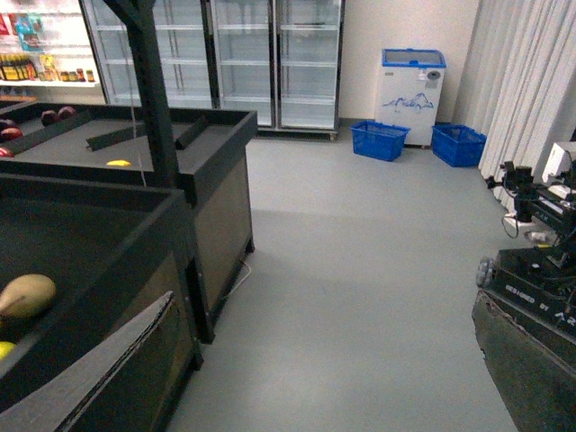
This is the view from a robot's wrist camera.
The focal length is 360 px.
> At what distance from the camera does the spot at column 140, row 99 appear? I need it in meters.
Its depth is about 0.889 m.
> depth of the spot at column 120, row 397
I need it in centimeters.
Maybe 7.4 cm.
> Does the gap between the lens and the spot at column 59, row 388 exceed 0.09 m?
No
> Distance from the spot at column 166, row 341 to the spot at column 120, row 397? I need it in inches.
Approximately 0.7 in.
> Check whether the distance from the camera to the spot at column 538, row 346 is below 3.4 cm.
No
